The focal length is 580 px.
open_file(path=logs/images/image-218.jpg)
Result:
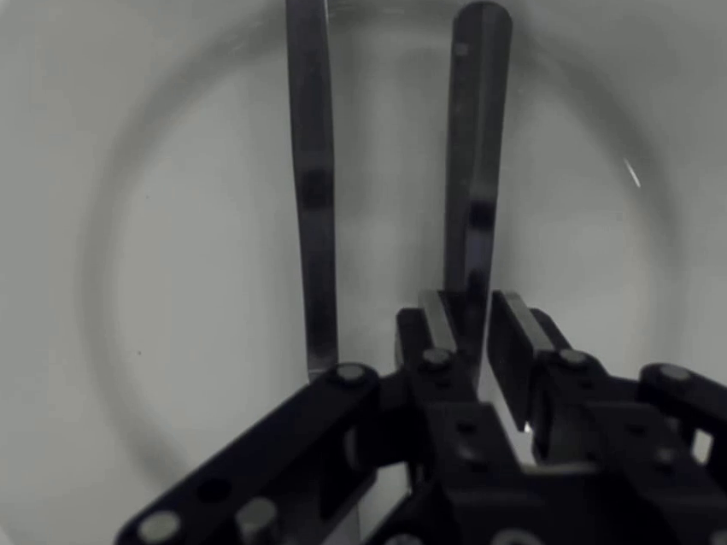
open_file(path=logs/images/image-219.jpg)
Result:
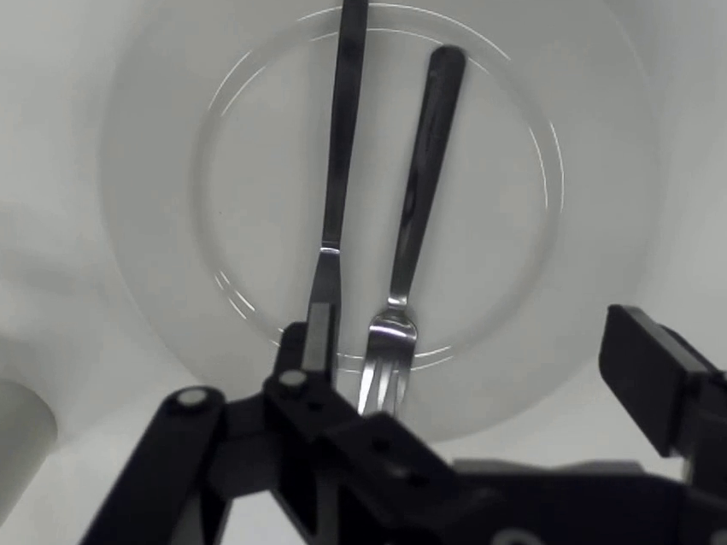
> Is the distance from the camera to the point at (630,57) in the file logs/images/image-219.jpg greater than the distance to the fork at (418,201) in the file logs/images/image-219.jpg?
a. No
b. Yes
a
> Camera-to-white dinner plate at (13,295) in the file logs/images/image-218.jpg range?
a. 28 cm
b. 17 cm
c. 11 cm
b
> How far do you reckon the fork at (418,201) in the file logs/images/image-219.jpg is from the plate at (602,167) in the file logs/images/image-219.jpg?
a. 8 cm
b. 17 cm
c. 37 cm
a
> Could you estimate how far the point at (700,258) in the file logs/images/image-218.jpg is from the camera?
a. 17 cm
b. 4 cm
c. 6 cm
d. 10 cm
a
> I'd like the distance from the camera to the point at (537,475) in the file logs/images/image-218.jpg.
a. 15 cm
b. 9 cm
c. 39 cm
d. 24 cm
b
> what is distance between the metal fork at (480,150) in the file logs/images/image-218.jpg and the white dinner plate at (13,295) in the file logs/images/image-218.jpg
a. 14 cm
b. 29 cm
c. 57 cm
a
